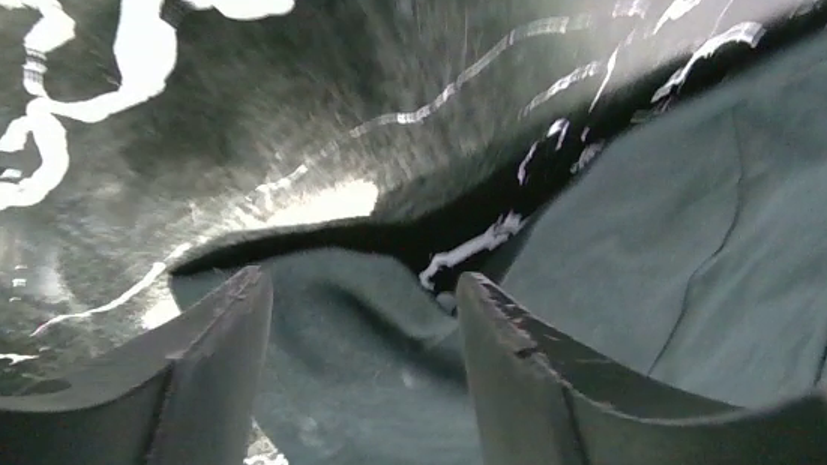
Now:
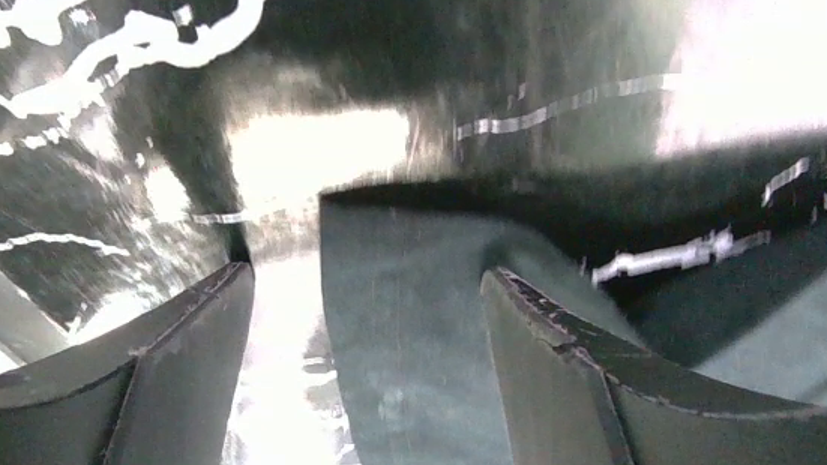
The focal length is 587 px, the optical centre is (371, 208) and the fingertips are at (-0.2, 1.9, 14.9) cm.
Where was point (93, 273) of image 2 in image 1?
[11, 381]
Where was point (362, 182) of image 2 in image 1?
[193, 253]
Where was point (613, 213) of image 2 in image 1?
[405, 224]
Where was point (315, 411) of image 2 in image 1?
[252, 458]
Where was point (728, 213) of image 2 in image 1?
[500, 199]
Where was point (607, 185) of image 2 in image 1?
[388, 203]
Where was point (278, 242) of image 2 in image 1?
[150, 316]
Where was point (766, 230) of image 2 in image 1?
[544, 202]
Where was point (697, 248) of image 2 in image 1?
[494, 232]
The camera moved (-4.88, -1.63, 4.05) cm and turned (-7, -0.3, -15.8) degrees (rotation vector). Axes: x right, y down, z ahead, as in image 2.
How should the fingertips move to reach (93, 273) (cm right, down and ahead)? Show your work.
Same point in image 1: (11, 381)
Lens distortion: small
With the camera's turn undone = (11, 381) rotated by (7, 0.3, 15.8) degrees = (-2, 205)
Shift in x = -2 − 93 = -95 px
Pixels from centre = -2 − 371 = -373 px
Depth = (focal length × move right − pixels from centre × move ahead) ÷ shift = (587 × (-4.88) − (-373) × 4.05) ÷ (-95) = (-2864.56 − (-1510.65)) ÷ (-95) = -1353.91 ÷ (-95) = 14.3 cm
Right of the camera = (x − centre x) × depth ÷ focal length = (93 − 371) × 14.3 ÷ 587 = -6.8 cm
Down from the camera = (y − centre y) × depth ÷ focal length = (273 − 208) × 14.3 ÷ 587 = 1.6 cm
From the fingertips = (right, down, depth) − fingertips = (-6.8, 1.6, 14.3) − (-0.2, 1.9, 14.9) = (-6.6, -0.3, -0.6) cm
Would closing now pinch that exact spot? no
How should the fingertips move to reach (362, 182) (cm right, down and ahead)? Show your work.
Same point in image 1: (193, 253)
Lens distortion: small
With the camera's turn undone = (193, 253) rotated by (7, 0.3, 15.8) degrees = (200, 132)
Shift in x = 200 − 362 = -162 px
Pixels from centre = 200 − 371 = -171 px
Depth = (focal length × move right − pixels from centre × move ahead) ÷ shift = (587 × (-4.88) − (-171) × 4.05) ÷ (-162) = (-2864.56 − (-692.55)) ÷ (-162) = -2172.01 ÷ (-162) = 13.4 cm
Right of the camera = (x − centre x) × depth ÷ focal length = (362 − 371) × 13.4 ÷ 587 = -0.2 cm
Down from the camera = (y − centre y) × depth ÷ focal length = (182 − 208) × 13.4 ÷ 587 = -0.6 cm
From the fingertips = (right, down, depth) − fingertips = (-0.2, -0.6, 13.4) − (-0.2, 1.9, 14.9) = (0.0, -2.5, -1.5) cm
Would closing now pinch that exact spot? no
